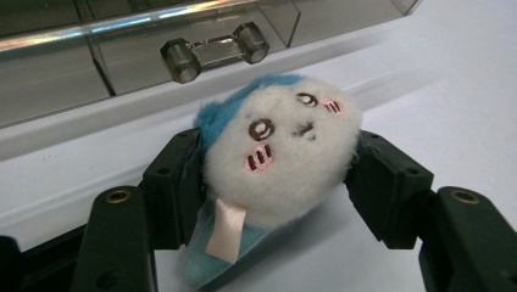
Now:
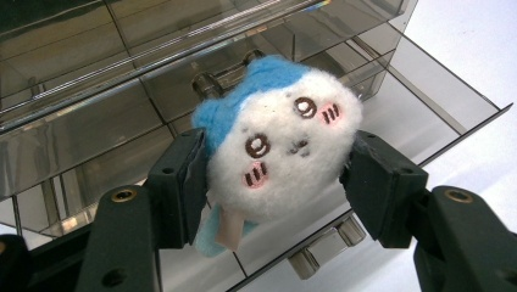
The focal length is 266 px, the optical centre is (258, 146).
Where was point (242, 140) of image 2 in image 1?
moved
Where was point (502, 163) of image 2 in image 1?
[438, 72]
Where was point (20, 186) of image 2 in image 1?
out of view
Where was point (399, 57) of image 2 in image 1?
out of view
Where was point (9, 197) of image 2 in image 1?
out of view
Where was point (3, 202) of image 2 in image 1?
out of view
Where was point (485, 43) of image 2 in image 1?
out of view
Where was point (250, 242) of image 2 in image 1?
[143, 98]
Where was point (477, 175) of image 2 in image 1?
[412, 78]
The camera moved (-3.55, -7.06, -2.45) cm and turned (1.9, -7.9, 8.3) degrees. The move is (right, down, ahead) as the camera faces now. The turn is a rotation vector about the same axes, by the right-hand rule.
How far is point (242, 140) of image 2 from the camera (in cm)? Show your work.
In image 1: it moved, so can't triangulate
Depth ≈ 7.8 cm
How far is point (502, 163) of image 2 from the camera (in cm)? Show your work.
In image 1: (438, 72)
Lens distortion: small
Corrected for the turn = (438, 72) rotated by (-1.9, 7.9, -8.3) degrees = (481, 43)
Disparity in y = 43 - 163 = -120 px
Pixels from centre = 43 - 146 = -103 px
Depth = (focal length × move down - pixels from centre × move ahead) / disparity = (266 × (-7.06) - (-103) × (-2.45)) / (-120) = (-1877.96 - 252.35) / (-120) = -2130.31 / (-120) = 17.8 cm
